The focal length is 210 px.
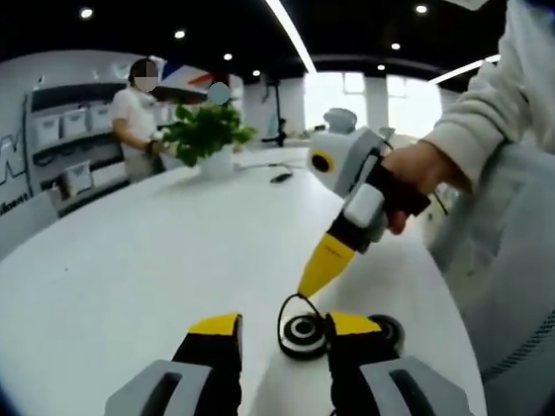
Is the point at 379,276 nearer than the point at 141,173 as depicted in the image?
Yes

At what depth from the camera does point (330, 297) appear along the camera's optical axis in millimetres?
195

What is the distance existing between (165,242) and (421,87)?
19.448 feet

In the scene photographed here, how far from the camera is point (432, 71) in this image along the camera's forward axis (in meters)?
3.139

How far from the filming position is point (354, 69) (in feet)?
13.448

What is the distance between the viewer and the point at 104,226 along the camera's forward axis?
41.7 cm

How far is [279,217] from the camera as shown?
39.3 centimetres

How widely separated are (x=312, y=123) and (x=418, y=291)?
204.50 inches

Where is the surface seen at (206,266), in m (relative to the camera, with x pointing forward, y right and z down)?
(0.261, -0.095, 0.077)

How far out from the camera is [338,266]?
0.142m

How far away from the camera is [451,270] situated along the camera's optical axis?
208mm

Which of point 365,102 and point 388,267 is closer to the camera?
point 388,267

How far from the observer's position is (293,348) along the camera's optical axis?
0.129 m

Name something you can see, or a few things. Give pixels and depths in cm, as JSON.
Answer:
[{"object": "wheel", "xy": [305, 337], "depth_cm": 13.5}]

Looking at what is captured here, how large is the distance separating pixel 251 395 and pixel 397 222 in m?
0.200

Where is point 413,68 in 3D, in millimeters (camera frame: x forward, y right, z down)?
(3540, 3323, -3520)

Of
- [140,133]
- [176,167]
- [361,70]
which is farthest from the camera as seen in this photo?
[361,70]

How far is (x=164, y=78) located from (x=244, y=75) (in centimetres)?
248.1
